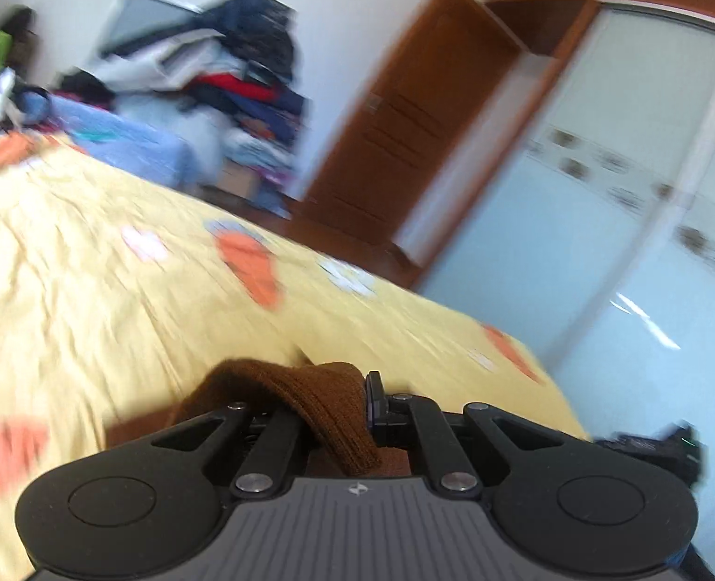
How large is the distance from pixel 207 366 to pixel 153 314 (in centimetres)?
7.4

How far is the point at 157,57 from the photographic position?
1092mm

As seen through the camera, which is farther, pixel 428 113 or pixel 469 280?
pixel 428 113

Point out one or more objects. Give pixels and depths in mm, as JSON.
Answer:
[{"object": "blue cloth", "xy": [128, 143], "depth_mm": 569}, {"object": "yellow bedspread", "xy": [128, 288], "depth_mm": 285}, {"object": "brown wooden door", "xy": [424, 106], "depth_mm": 2307}, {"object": "brown knitted garment", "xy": [287, 396], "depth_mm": 98}]

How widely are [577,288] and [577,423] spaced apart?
563mm

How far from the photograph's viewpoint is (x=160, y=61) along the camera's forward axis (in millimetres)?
1101

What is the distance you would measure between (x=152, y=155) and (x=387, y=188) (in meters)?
2.210

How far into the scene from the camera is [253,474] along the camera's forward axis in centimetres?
6.1

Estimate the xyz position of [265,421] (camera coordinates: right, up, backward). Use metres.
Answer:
(-0.026, -0.036, -0.090)

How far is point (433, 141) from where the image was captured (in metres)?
2.512

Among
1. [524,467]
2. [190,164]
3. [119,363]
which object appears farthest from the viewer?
[190,164]

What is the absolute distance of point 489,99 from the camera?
2.407 meters

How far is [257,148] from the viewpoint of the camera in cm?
174.2

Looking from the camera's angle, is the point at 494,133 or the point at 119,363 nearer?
the point at 119,363

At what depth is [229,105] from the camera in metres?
1.554

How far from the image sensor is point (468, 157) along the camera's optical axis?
250.3cm

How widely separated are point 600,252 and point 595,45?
1.069 m

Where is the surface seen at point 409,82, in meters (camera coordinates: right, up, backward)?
(0.369, 1.480, -2.163)
